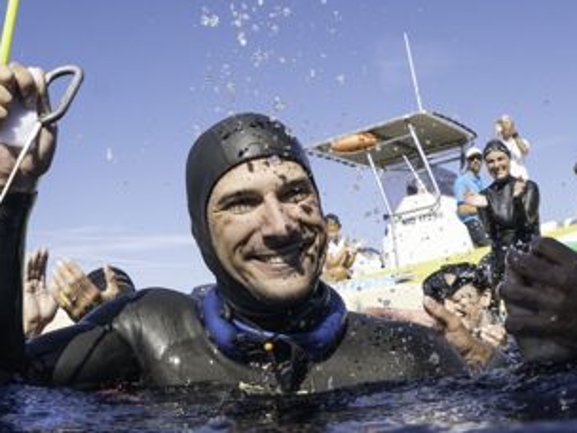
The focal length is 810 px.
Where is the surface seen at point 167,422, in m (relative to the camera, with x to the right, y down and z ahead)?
(-0.39, 0.67, 2.63)

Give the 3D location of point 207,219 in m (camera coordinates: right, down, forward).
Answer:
(-0.33, 0.01, 3.28)

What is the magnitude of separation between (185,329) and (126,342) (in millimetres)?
256

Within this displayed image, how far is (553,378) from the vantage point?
284 centimetres

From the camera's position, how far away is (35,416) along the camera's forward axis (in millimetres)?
2765

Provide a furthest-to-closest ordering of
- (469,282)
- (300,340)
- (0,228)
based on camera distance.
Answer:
(469,282)
(300,340)
(0,228)

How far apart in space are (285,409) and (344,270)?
10262mm

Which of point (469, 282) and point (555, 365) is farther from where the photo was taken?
point (469, 282)

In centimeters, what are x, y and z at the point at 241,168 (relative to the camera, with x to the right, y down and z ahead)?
(-19, -19, 322)

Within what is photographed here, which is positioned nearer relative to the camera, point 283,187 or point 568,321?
point 568,321

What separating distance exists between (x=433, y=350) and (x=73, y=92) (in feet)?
5.92

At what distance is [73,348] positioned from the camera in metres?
3.15

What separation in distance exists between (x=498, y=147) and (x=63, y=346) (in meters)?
6.33

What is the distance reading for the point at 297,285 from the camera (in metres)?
3.07

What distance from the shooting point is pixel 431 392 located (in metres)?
2.95

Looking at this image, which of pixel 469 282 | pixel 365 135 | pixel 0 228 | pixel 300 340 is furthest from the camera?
pixel 365 135

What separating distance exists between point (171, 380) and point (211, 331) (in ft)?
0.80

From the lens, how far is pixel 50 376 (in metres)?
3.08

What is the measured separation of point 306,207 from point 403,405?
869mm

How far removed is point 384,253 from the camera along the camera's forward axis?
1836 cm

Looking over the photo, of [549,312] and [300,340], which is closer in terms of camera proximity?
[549,312]

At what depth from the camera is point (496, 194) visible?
803cm

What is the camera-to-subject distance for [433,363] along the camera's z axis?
336cm
